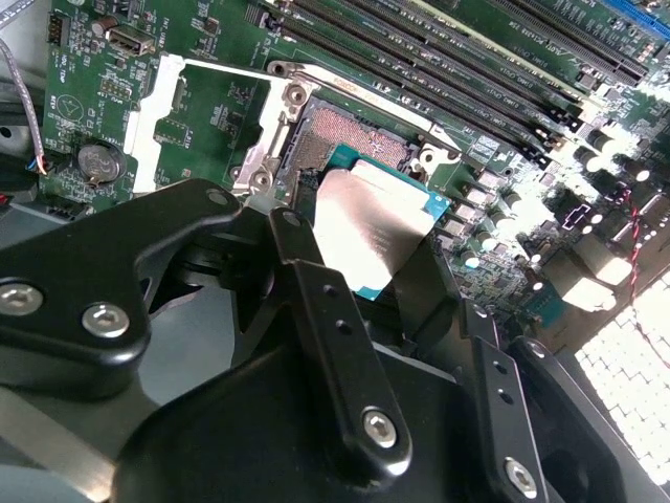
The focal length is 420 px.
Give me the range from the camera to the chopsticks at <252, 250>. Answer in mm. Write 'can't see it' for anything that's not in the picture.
can't see it

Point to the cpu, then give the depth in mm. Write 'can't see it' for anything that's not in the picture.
<372, 224>, 149 millimeters

